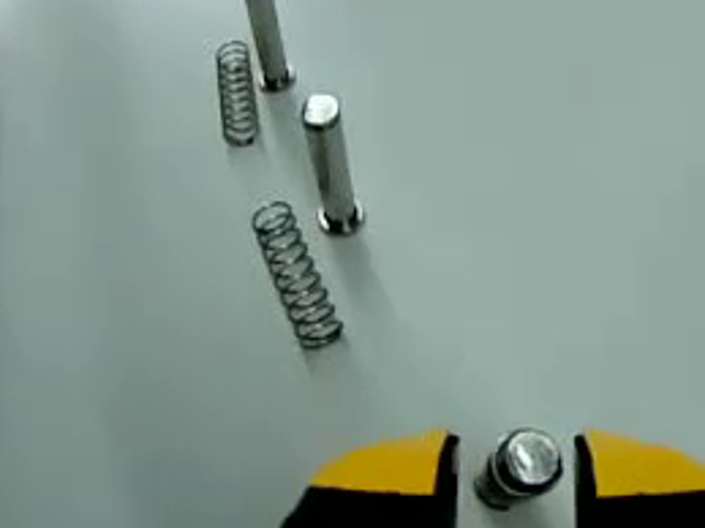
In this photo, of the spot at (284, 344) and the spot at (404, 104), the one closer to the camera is the spot at (284, 344).
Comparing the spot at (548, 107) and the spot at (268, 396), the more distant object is the spot at (548, 107).
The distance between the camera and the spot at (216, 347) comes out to 191 millimeters.
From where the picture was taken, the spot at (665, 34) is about 242 millimeters away.
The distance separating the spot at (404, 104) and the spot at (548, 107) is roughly 62 millimeters.
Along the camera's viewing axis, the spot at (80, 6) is 297 millimeters out.
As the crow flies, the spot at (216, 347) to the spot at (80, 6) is 238 millimeters.
